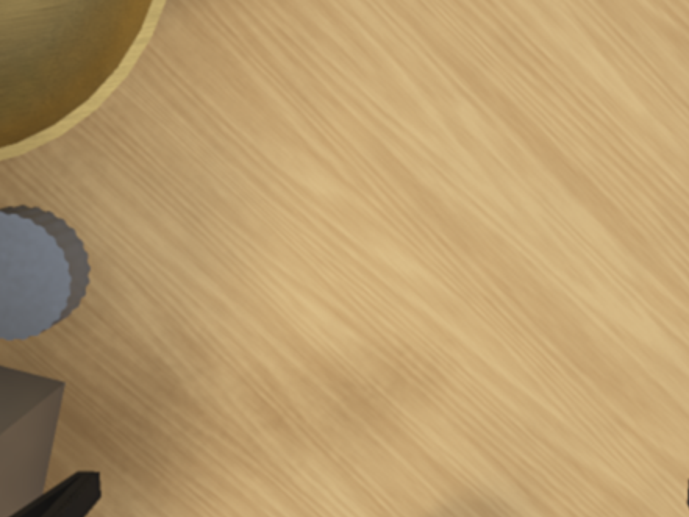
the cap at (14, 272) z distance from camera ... 9.6 in
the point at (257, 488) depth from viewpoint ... 10.4 in
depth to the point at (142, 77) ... 9.4 in
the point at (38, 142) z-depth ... 8.5 in
